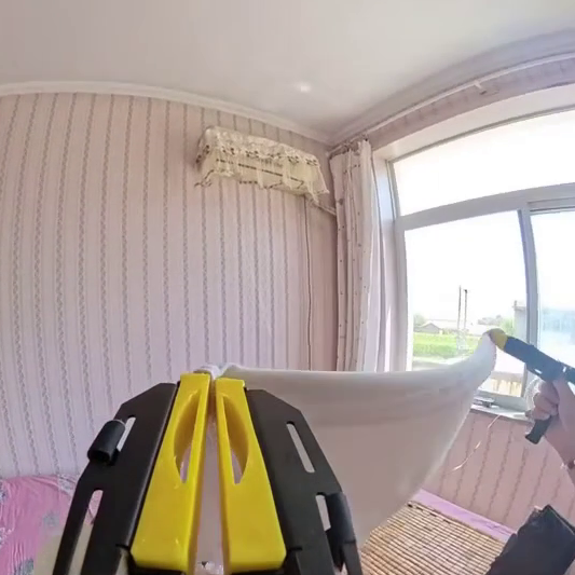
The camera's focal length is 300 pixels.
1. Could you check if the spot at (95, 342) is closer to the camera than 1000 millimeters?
No
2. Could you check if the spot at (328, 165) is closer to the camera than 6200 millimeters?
Yes
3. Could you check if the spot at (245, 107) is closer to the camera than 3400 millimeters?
Yes
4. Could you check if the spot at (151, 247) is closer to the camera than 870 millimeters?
No
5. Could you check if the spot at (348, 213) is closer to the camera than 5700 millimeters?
Yes
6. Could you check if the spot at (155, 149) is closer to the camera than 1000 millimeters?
No
